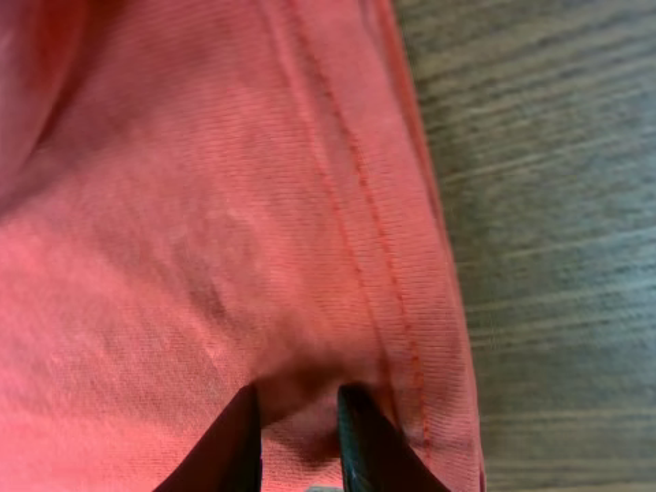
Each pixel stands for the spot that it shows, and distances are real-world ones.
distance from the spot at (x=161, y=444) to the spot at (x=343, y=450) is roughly 49 mm
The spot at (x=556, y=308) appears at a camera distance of 80 mm.
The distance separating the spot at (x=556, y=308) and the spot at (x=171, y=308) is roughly 75 mm.
